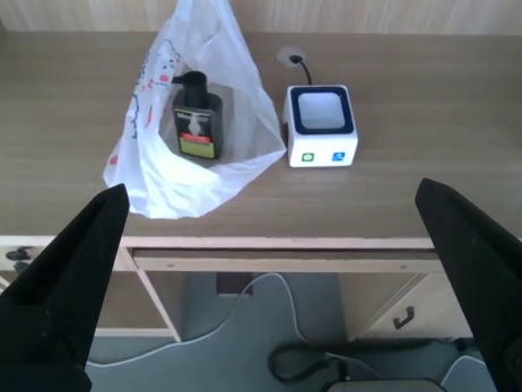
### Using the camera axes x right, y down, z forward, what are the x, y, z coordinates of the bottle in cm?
(-4.6, -14.0, 48.6)

